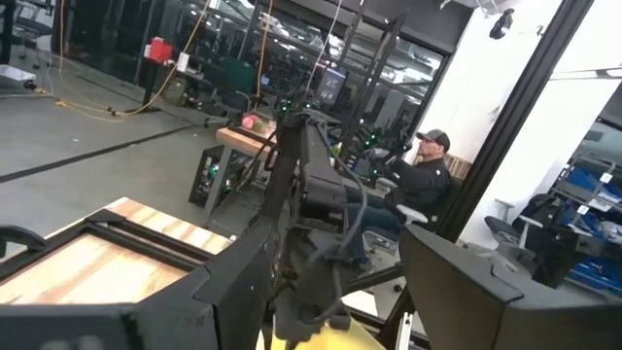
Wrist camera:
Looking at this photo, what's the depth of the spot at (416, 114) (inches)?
184.3 inches.

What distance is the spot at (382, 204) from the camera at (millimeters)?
2454 millimeters.

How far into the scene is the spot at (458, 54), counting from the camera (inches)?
173.5 inches.

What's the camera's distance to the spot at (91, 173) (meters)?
2.585 meters.

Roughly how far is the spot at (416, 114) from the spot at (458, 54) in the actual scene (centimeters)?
97.4 centimeters.

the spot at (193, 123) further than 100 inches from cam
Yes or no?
Yes.

